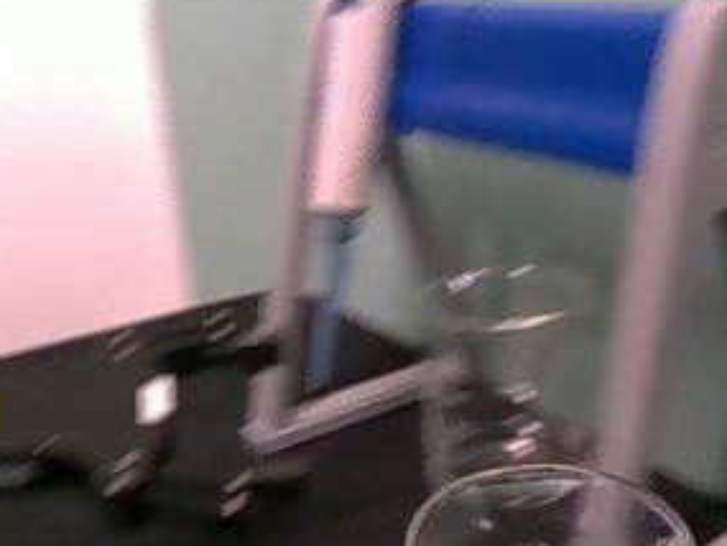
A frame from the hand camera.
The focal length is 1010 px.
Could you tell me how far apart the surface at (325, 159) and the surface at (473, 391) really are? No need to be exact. 14 cm
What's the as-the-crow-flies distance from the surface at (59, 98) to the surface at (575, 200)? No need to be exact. 65 cm
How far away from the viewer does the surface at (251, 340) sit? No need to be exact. 45 cm
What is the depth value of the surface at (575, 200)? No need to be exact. 59 cm
